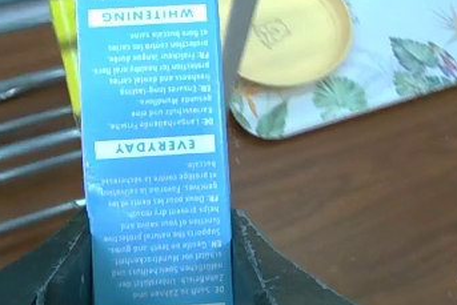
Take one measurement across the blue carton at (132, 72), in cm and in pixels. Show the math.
Actual span ≈ 3.2 cm
Edges: (80, 75), (220, 69)
Span in the image = √((220 - 80)² + (75 - 69)²) = 140 px
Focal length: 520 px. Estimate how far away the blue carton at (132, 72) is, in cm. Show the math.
Distance from the camera = focal length · actual span / span in the image = 520 · 3.2 / 140 = 11.9 cm
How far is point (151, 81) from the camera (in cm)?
11.8
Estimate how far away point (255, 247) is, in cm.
10.6
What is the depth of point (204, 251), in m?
0.117
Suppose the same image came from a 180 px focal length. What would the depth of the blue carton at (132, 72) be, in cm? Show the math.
Distance from the camera = focal length · actual span / span in the image = 180 · 3.2 / 140 = 4.1 cm
